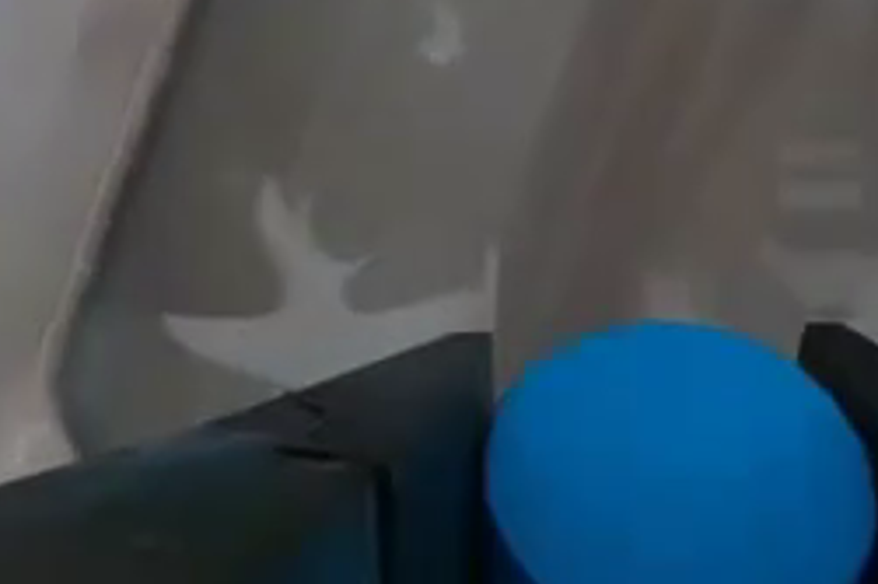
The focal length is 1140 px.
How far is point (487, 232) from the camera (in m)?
0.14
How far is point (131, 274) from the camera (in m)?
0.14
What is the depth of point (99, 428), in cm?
14.6
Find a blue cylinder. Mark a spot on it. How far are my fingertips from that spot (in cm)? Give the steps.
Where the fingertips would meet: pixel (641, 389), depth ≈ 11.0 cm
Blue cylinder: pixel (676, 456), depth ≈ 8.3 cm
Ahead = object depth - fingertip depth = 8.3 - 11.0 = -2.7 cm
Right of the fingertips ≈ 0.0 cm
Down from the fingertips ≈ 0.0 cm
Total distance = sqrt(ahead^2 + right^2 + down^2) = sqrt((-2.7)^2 + 0.0^2 + 0.0^2) = 2.7 cm
